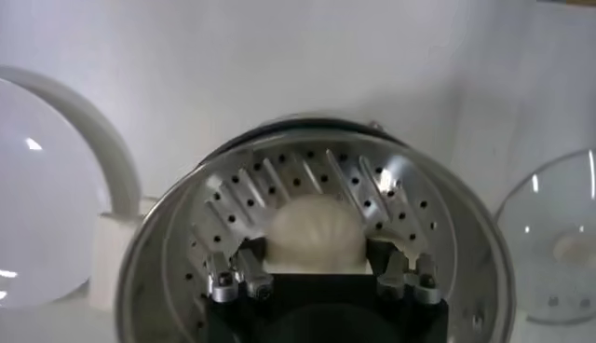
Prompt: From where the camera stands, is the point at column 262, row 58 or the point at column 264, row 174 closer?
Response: The point at column 264, row 174.

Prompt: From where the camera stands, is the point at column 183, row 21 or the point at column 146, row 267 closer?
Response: The point at column 146, row 267.

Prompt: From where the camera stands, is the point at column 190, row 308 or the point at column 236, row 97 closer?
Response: The point at column 190, row 308.

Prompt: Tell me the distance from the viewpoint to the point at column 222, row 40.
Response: About 37.8 cm.

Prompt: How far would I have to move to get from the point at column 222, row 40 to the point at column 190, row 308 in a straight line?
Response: About 30.5 cm.

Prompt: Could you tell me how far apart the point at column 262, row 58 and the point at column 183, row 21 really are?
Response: About 10.2 cm.

